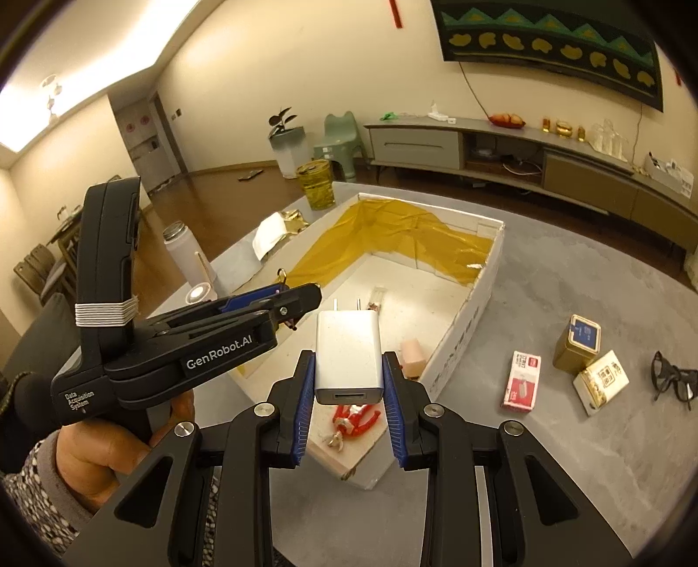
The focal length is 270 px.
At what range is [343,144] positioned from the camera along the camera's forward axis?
170.5 centimetres

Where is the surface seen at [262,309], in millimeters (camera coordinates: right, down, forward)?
(-46, 11, 142)

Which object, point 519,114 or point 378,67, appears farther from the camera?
point 378,67

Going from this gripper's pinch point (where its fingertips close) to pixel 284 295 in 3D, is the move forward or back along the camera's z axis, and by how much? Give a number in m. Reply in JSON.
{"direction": "forward", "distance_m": 0.035}

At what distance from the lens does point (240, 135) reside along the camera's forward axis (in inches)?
105.54

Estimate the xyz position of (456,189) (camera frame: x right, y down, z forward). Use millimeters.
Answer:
(708, -639, 1542)

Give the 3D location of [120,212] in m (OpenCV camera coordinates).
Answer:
(-0.096, -0.032, 0.081)

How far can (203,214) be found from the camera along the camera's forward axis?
223.8 centimetres

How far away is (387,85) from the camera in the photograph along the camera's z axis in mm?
1471

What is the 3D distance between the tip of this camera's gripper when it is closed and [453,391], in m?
0.196

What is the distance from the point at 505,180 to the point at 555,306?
1.236 meters

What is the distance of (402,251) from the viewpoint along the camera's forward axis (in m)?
0.412

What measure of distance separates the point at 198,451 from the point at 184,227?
507mm

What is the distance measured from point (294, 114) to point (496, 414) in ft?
8.503

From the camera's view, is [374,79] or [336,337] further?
[374,79]

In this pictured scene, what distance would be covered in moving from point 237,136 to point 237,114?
315mm

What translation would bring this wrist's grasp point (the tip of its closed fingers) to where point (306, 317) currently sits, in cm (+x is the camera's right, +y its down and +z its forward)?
(-6.0, 0.6, 26.2)

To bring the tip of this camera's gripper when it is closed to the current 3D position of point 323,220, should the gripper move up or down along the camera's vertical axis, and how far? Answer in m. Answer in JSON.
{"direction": "up", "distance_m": 0.129}

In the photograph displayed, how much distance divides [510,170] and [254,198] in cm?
195.8

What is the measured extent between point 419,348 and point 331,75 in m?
2.182

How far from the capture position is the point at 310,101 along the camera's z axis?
6.190 feet

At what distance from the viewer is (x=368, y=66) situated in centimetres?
141.3

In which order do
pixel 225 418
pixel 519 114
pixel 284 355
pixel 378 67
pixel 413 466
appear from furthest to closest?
pixel 378 67 > pixel 519 114 > pixel 284 355 > pixel 225 418 > pixel 413 466

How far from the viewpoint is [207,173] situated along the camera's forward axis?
3711 millimetres

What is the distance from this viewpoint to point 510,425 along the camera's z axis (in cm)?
6.3

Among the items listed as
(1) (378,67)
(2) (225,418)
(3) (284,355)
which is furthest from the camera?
(1) (378,67)

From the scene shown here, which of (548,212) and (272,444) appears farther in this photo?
(548,212)
